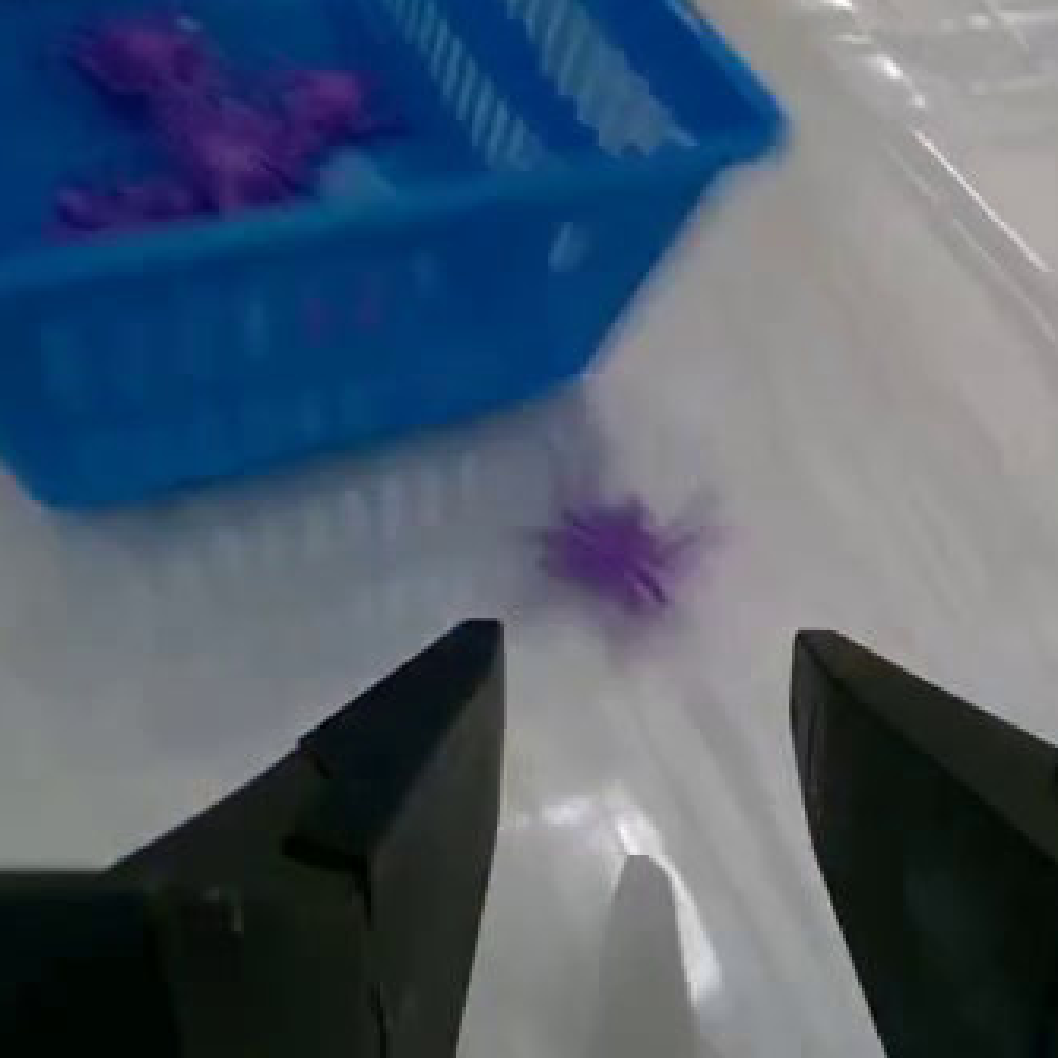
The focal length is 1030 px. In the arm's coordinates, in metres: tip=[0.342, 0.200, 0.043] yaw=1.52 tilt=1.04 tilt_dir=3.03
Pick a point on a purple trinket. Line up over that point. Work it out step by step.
Purple trinket: at (628, 546)
Where the gripper would land: (611, 810)
Gap right in the picture ≈ 0.003 m
Gap up in the picture ≈ 0.043 m
Picture right, in the arm's axes = (cos(yaw), sin(yaw)) = (cos(1.52), sin(1.52)) = (0.051, 0.999)
Picture up, in the arm's axes = (-sin(yaw), cos(yaw)) = (-0.999, 0.051)
Move = gap right × picture right + gap up × picture up = 0.003 × (0.051, 0.999) + 0.043 × (-0.999, 0.051) = (-0.043, 0.005) m
New position = tip + move = (0.342, 0.200) + (-0.043, 0.005) = (0.299, 0.205) m
Length of the move = √((-0.043)² + 0.005²) = 0.043 m
Lined up before moving (within 0.02 m)? 0.043 ≥ 0.02, so no
